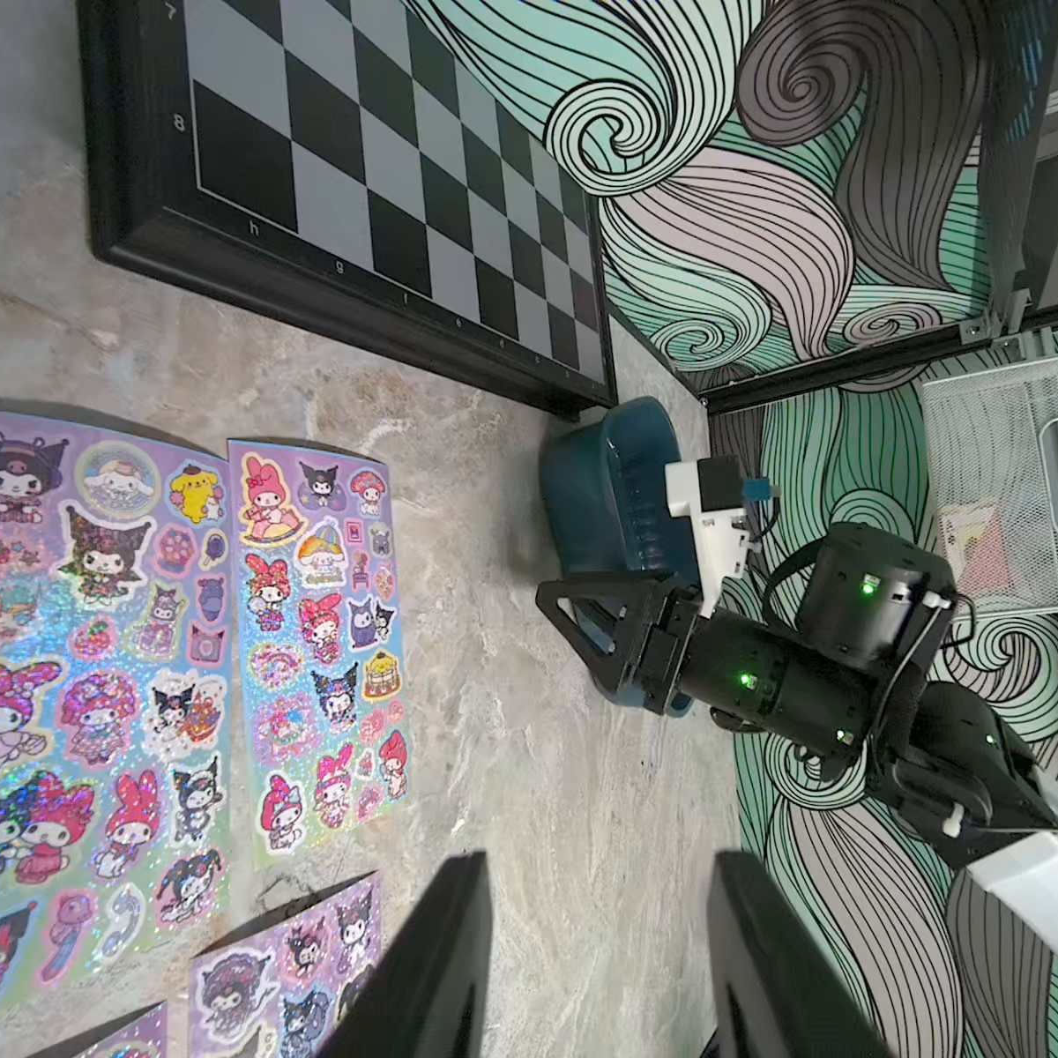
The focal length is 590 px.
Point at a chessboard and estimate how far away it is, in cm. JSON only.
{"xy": [316, 178], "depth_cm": 26.8}
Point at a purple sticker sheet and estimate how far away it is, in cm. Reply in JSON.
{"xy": [69, 853], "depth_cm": 19.4}
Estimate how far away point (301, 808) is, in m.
0.265
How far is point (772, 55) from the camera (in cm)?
42.5
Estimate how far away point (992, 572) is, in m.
0.694
